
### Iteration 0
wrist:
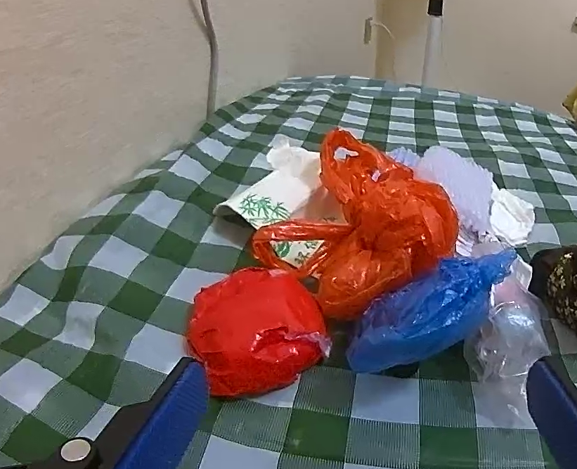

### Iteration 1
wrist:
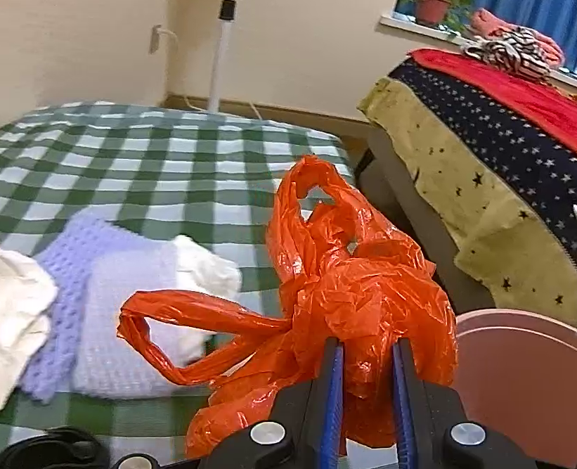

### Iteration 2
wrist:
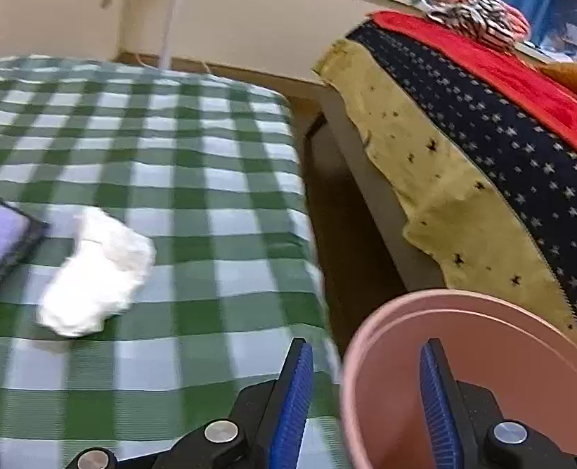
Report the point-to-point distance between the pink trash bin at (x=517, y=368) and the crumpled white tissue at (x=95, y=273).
Around 0.332m.

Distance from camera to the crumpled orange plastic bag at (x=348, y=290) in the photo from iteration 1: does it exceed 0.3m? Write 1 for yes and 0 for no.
0

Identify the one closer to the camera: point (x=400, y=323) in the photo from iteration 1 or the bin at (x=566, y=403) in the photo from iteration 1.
Point (x=400, y=323) in the photo from iteration 1.

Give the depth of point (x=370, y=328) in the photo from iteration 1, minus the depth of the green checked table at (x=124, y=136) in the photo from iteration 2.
-0.260m.

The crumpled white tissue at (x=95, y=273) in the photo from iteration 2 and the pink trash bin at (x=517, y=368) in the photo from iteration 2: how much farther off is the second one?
Around 0.102m.

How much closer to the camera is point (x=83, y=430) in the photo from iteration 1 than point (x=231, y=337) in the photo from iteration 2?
0.046m.

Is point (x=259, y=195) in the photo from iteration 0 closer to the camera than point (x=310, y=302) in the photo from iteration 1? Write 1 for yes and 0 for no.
0

